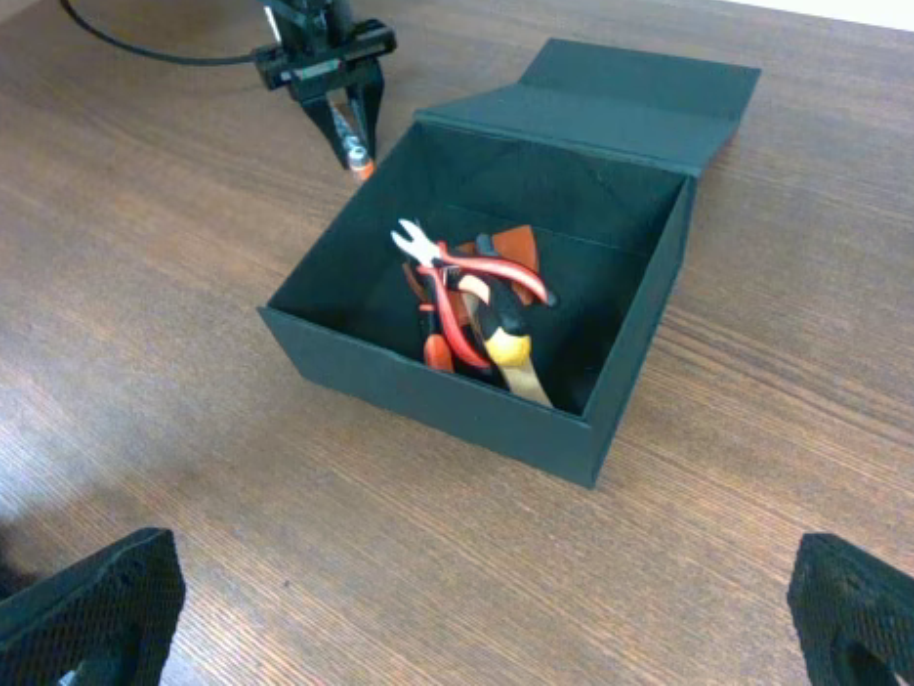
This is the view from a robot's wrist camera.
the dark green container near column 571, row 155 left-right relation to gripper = Right
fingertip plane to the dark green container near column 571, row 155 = 34.8cm
